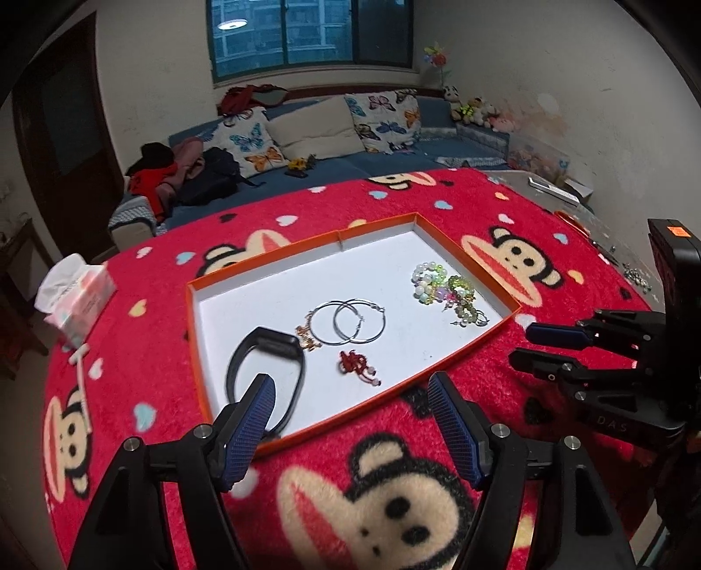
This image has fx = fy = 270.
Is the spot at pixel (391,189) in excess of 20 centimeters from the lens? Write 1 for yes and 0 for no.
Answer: 1
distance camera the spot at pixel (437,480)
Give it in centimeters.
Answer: The depth is 16 centimeters.
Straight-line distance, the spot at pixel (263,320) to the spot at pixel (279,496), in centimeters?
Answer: Straight line: 16 centimeters.
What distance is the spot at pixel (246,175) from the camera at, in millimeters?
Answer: Roughly 1315 millimeters.
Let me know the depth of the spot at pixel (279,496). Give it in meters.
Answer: It's about 0.15 meters away.
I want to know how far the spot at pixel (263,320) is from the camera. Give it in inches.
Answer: Close to 10 inches.
